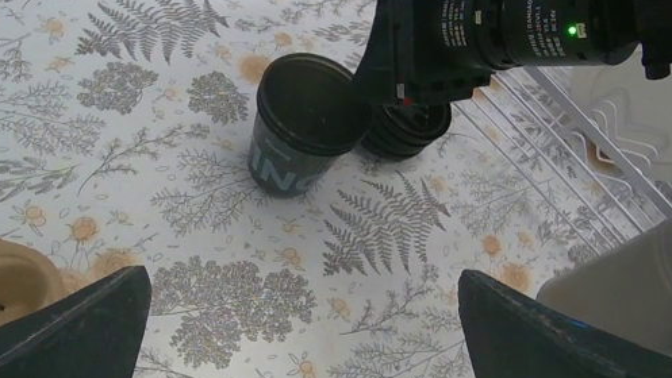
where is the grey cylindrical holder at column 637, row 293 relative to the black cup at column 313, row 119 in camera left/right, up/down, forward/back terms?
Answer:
right 25.1 centimetres, down 13.8 centimetres and back 1.9 centimetres
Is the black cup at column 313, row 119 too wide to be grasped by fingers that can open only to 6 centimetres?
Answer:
yes
